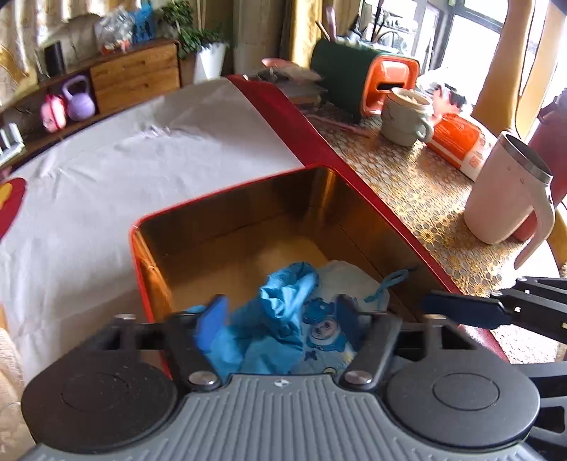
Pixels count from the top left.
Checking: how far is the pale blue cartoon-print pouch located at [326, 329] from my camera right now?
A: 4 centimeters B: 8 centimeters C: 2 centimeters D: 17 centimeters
D
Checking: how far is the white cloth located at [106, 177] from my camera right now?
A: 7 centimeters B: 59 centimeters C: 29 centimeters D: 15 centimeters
C
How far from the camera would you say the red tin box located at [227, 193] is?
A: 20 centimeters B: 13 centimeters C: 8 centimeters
A
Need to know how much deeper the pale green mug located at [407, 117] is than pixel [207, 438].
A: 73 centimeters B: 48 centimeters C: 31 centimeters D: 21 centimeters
C
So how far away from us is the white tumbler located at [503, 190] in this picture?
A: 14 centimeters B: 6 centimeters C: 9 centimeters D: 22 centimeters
D
